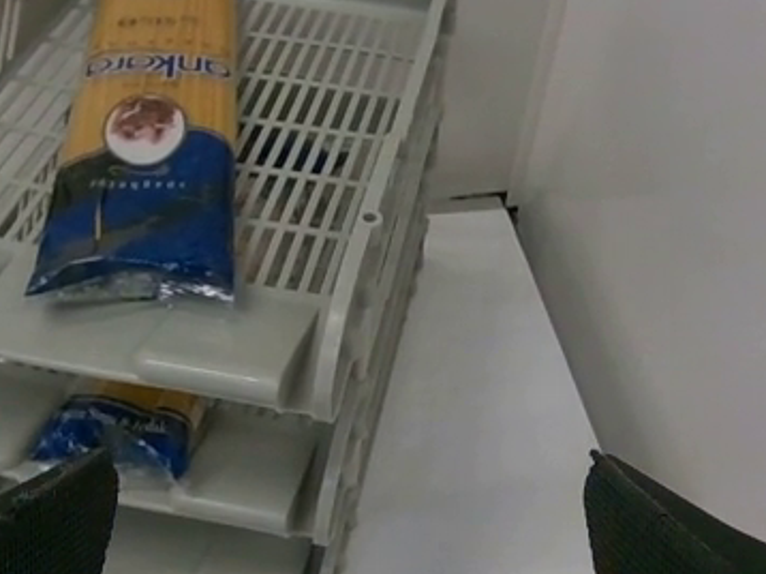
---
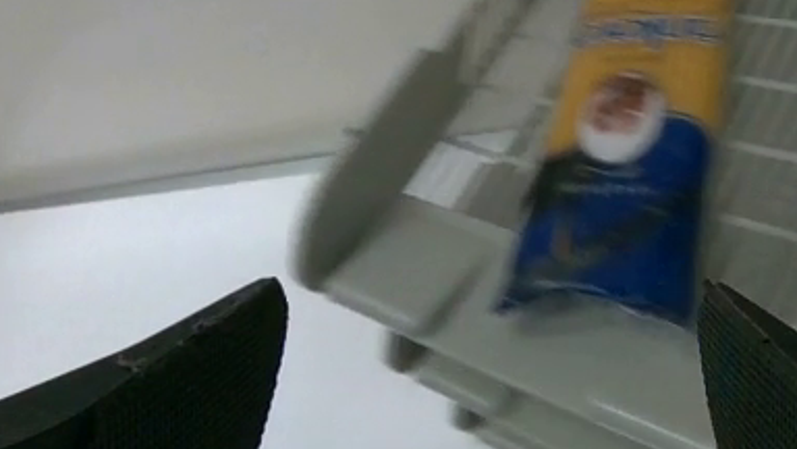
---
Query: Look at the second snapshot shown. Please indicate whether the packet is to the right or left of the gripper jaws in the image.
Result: right
